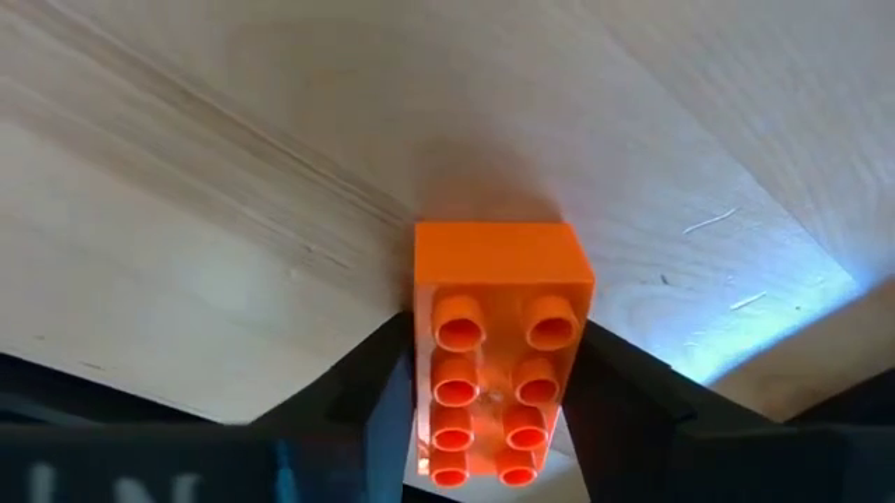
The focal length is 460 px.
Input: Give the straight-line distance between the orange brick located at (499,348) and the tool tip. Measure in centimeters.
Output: 2.4 cm.
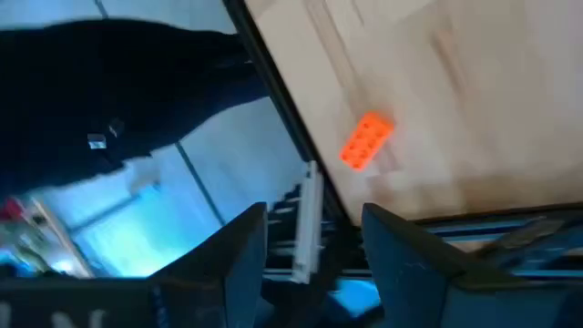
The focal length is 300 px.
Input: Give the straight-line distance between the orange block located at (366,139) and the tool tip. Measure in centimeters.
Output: 23.2 cm.
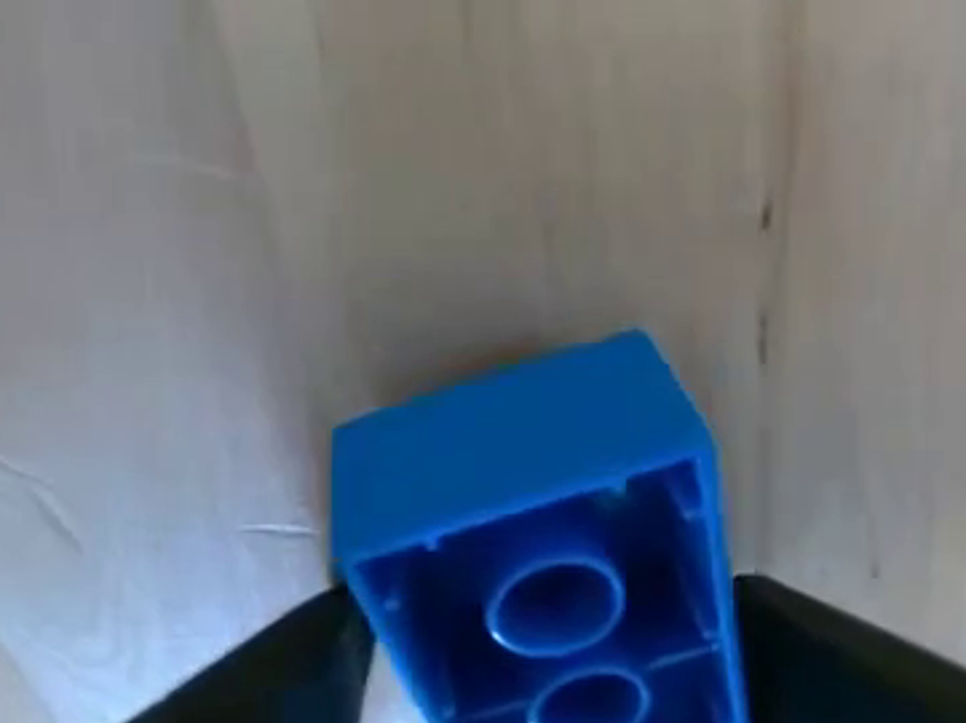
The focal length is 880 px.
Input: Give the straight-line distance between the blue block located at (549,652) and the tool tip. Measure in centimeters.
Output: 2.5 cm.
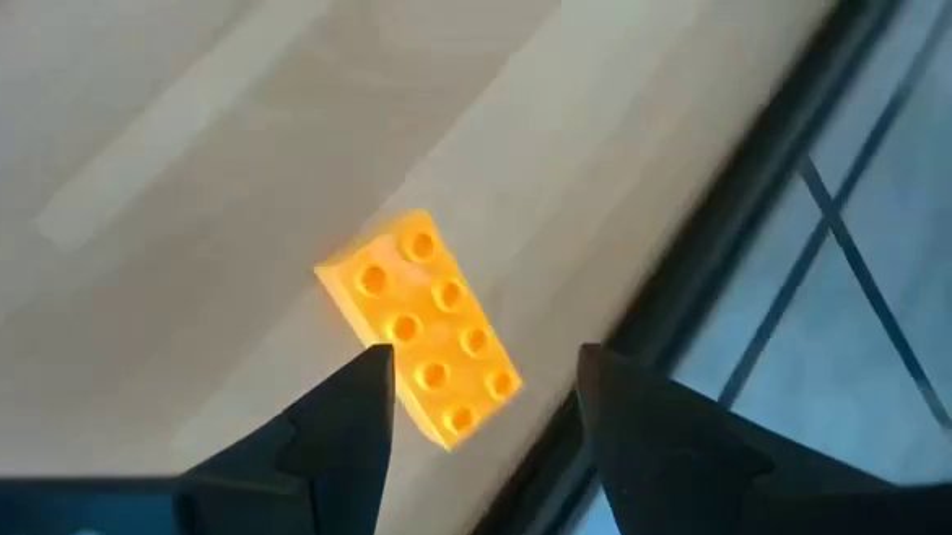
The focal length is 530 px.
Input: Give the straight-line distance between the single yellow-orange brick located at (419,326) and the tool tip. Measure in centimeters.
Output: 4.9 cm.
